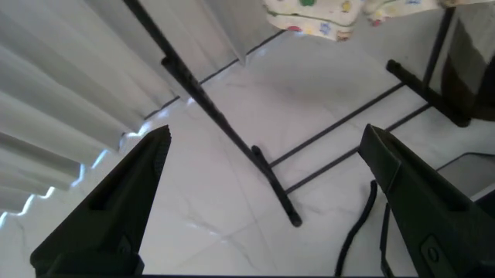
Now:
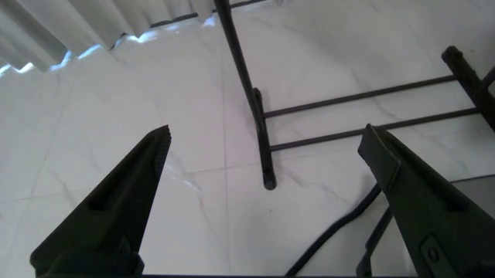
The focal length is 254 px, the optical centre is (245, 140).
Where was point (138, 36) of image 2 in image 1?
[136, 131]
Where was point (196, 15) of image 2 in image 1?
[179, 96]
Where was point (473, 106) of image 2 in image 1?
[425, 102]
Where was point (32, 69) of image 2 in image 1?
[55, 191]
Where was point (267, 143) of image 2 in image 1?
[281, 188]
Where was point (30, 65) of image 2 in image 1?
[52, 188]
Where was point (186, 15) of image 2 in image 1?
[171, 100]
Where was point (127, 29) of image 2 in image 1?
[124, 129]
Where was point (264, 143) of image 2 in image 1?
[279, 189]
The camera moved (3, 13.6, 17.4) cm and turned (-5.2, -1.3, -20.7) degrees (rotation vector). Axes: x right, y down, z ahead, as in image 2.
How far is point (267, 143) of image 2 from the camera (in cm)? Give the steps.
Match in image 1: (281, 188)
Lens distortion: small
Corrected for the turn = (281, 188) rotated by (5.2, 1.3, 20.7) degrees = (271, 176)
Shift in y = 176 - 143 = 33 px
Pixels from centre = 176 - 140 = 36 px
Depth = (focal length * move down - pixels from centre * move ahead) / shift = (254 * 13.6 - 36 * 17.4) / 33 = (3454.4 - 626.4) / 33 = 2828 / 33 = 85.7 cm
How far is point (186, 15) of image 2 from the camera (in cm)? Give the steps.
Match in image 1: (171, 100)
Lens distortion: small
Corrected for the turn = (171, 100) rotated by (5.2, 1.3, 20.7) degrees = (199, 54)
Shift in y = 54 - 15 = 39 px
Pixels from centre = 54 - 140 = -86 px
Depth = (focal length * move down - pixels from centre * move ahead) / shift = (254 * 13.6 - (-86) * 17.4) / 39 = (3454.4 - (-1496.4)) / 39 = 4950.8 / 39 = 126.9 cm
